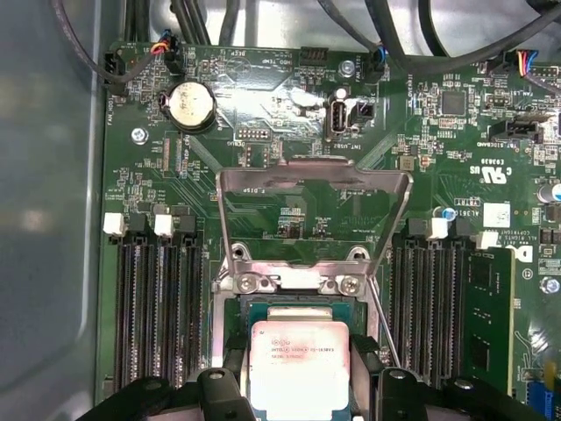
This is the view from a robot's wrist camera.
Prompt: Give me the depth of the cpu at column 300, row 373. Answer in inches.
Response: ~5.9 inches

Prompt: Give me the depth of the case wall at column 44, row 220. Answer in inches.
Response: ~4.8 inches

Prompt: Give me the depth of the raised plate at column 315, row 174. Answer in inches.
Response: ~6.4 inches

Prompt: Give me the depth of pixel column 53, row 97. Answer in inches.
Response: ~4.9 inches

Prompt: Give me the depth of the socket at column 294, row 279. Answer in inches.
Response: ~6.1 inches

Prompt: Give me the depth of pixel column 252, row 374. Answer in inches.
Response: ~5.9 inches

